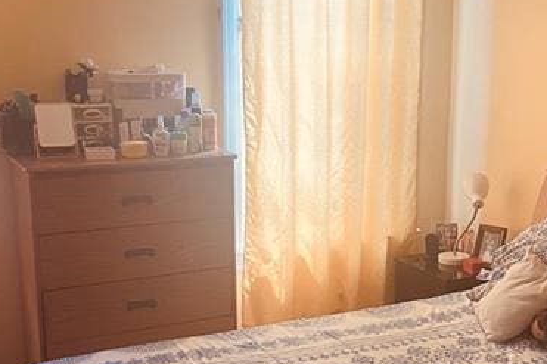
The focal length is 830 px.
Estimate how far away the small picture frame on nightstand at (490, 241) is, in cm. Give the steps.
Edges: (493, 225), (485, 264)
Real span ≈ 17.7 cm
Apparent span = √((493 - 485)² + (264 - 225)²) = 40 px
Distance = focal length × real span / apparent span = 830 × 17.7 / 40 = 367.3 cm
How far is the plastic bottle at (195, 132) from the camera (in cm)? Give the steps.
Edges: (193, 114), (194, 154)
Real span ≈ 15.1 cm
Apparent span = √((194 - 193)² + (154 - 114)²) = 40 px
Distance = focal length × real span / apparent span = 830 × 15.1 / 40 = 313.3 cm
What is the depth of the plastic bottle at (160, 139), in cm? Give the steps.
Edges: (159, 116), (160, 157)
Real span ≈ 15.5 cm
Apparent span = √((160 - 159)² + (157 - 116)²) = 41 px
Distance = focal length × real span / apparent span = 830 × 15.5 / 41 = 313.8 cm
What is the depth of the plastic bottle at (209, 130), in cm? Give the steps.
Edges: (209, 109), (210, 151)
Real span ≈ 16.7 cm
Apparent span = √((210 - 209)² + (151 - 109)²) = 42 px
Distance = focal length × real span / apparent span = 830 × 16.7 / 42 = 330.0 cm
